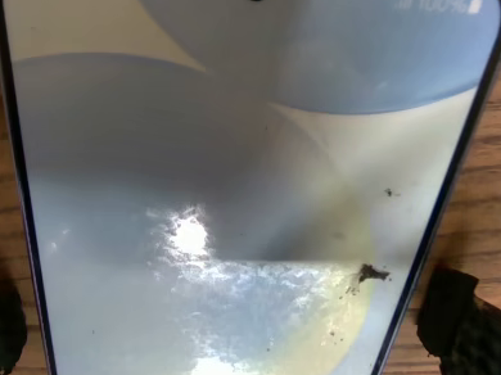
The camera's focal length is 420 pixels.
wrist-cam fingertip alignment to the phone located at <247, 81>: Right: 0.7 centimetres; up: 5.5 centimetres
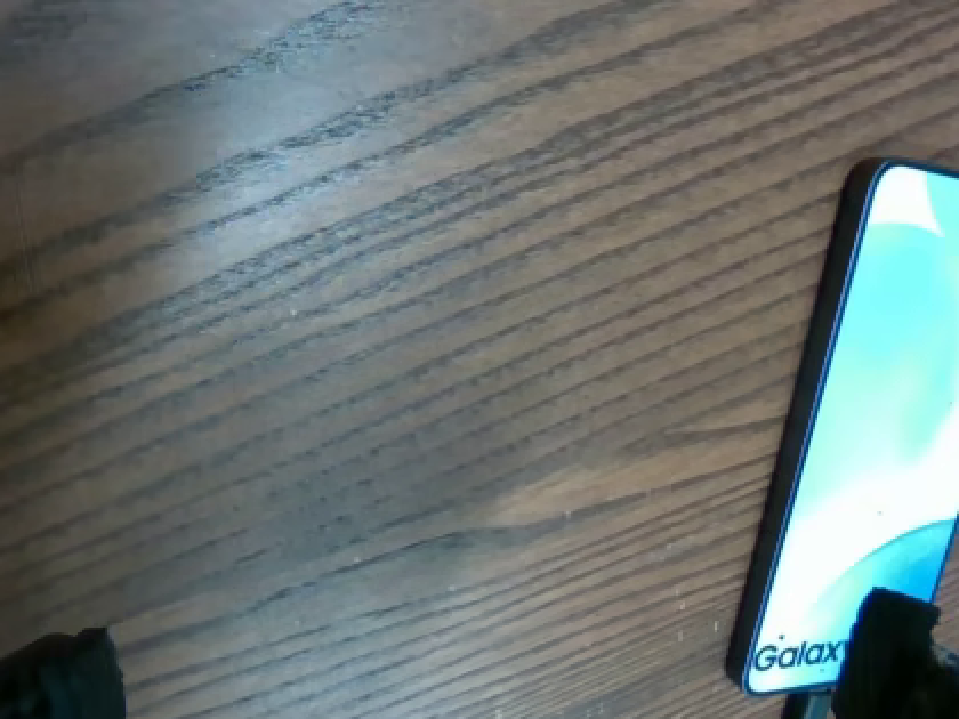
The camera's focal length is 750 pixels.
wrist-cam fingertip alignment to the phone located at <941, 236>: Right: 13.2 centimetres; up: 2.8 centimetres
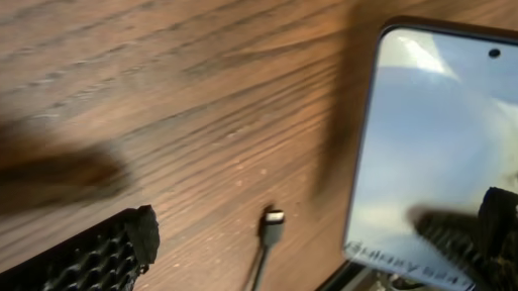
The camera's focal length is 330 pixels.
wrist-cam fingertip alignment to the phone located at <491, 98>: Right: 6.7 centimetres; up: 2.5 centimetres
